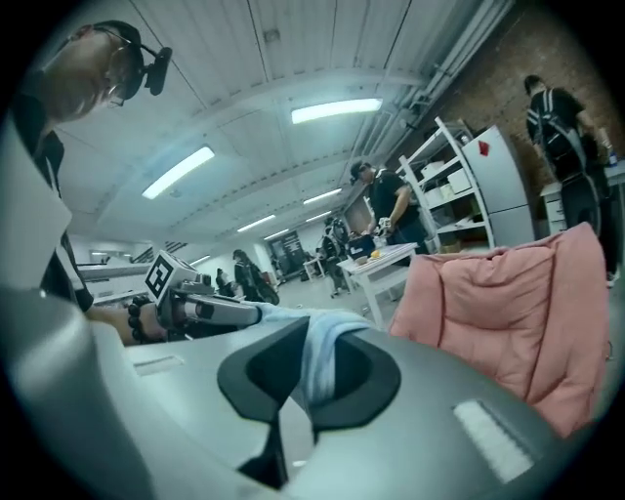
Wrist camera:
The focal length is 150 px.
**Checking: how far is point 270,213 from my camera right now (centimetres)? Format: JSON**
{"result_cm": 453.1}

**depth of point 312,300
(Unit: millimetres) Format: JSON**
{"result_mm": 3243}

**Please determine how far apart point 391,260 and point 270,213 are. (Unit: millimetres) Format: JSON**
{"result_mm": 4115}

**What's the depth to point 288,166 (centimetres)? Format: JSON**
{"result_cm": 299.1}

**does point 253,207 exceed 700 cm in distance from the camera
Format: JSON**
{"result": false}

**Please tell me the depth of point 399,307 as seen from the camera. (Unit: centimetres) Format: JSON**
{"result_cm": 50.3}

